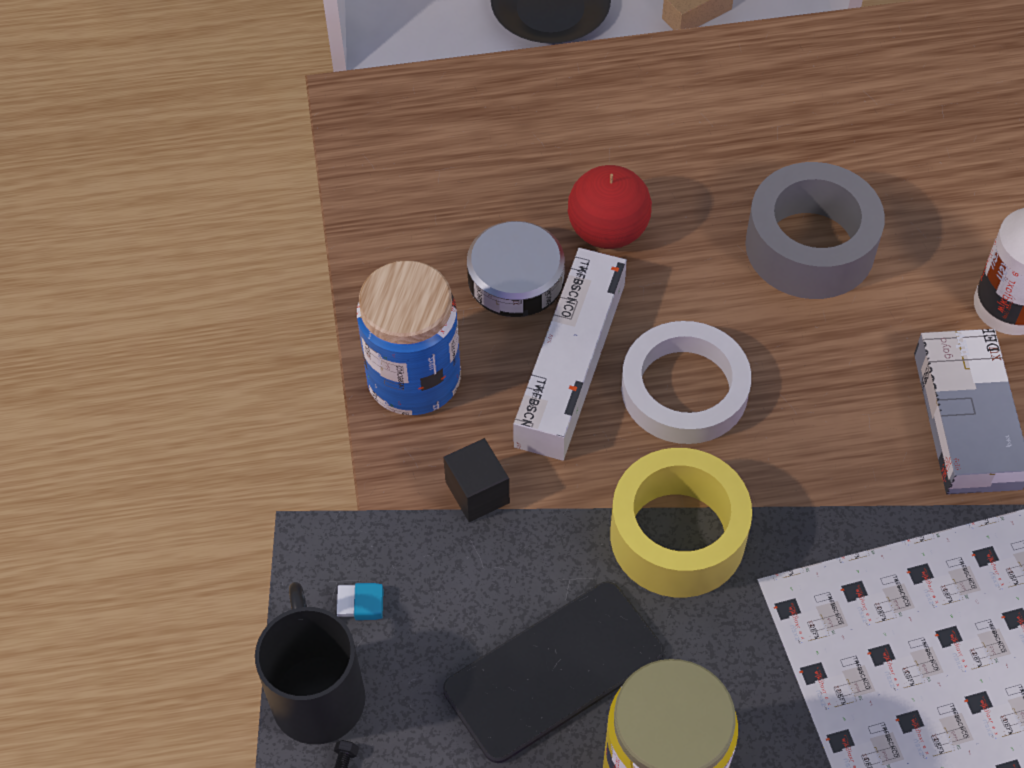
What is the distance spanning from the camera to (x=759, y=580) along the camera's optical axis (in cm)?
130.7

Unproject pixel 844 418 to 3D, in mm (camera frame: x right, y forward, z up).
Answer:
(278, 1387, -29)

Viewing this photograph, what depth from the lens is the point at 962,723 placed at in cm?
124.3

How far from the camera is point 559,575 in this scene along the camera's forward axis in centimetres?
131.2

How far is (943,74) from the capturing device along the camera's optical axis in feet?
5.220

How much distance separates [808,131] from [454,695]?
25.48 inches

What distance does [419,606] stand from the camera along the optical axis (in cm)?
129.9

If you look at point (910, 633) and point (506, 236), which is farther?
point (506, 236)

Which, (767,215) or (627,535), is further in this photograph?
(767,215)

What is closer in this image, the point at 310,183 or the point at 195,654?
the point at 195,654

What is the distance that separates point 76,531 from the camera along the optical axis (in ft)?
7.549

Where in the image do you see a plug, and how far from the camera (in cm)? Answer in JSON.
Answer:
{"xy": [361, 601], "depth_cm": 128.6}

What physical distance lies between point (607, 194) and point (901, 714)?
49.8cm

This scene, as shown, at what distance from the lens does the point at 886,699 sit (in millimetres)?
1254

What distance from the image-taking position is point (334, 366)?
2.443m

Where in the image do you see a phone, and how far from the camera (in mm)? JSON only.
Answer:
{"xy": [551, 671], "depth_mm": 1260}

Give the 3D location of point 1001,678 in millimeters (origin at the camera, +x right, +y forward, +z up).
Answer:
(373, 1262, -224)

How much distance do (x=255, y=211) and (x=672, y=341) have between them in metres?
1.328

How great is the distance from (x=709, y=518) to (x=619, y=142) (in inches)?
15.76
